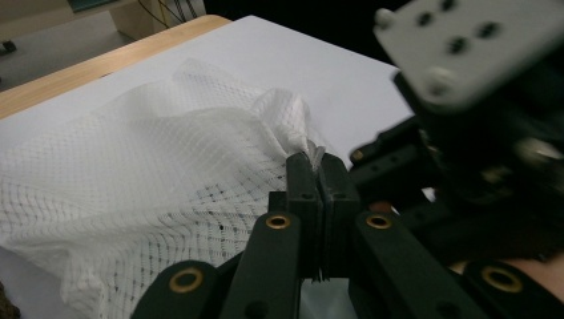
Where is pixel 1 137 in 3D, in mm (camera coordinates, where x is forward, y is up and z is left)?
(290, 23, 284)

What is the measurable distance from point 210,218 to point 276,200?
113 mm

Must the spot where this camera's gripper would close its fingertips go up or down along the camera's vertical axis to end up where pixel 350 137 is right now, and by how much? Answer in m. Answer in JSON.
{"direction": "up", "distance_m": 0.030}

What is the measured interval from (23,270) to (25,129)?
0.568 ft

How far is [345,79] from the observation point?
1.206 feet

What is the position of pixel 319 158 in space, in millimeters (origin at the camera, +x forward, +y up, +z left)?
(117, 0, -15)

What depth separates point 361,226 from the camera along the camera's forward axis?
7.1 centimetres

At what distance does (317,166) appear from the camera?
0.112 metres

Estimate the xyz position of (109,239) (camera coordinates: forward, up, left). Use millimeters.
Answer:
(197, -55, 119)

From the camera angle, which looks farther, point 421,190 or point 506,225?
point 421,190

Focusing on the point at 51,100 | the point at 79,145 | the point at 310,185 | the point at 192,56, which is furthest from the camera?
the point at 192,56

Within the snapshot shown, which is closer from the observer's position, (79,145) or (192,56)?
(79,145)

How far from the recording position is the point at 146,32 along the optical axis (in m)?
1.448

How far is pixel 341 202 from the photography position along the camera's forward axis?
0.259 ft

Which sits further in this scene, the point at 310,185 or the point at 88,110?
the point at 88,110

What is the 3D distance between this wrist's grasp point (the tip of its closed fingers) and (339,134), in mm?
193

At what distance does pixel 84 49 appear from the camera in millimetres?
1476

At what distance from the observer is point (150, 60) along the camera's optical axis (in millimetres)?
397

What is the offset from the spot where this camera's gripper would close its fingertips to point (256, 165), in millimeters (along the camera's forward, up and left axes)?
(88, 3, 28)

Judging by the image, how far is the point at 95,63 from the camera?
0.425m

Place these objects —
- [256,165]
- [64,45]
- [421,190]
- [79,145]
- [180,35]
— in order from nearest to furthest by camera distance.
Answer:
[421,190] → [256,165] → [79,145] → [180,35] → [64,45]

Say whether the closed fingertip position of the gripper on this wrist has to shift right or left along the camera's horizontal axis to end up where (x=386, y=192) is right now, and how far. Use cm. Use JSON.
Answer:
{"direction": "right", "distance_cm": 4.1}

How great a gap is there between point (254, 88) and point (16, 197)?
0.811 feet

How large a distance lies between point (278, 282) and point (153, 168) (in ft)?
0.757

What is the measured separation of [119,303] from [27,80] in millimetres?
1587

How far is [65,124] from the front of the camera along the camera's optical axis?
0.985 feet

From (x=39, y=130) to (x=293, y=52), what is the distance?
1.045 feet
